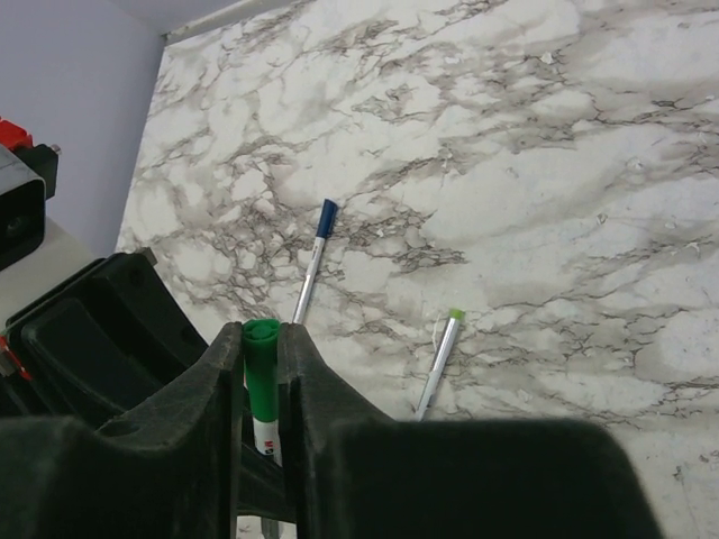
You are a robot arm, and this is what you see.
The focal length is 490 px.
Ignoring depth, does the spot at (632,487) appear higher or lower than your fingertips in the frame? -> The spot at (632,487) is lower in the frame.
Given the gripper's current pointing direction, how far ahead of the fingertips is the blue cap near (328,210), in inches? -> About 11.5 in.
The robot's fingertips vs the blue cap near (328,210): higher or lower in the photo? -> The robot's fingertips are lower in the photo.
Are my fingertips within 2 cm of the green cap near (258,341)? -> yes
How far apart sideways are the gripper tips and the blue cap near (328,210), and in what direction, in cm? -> That's 5.3 cm to the right.
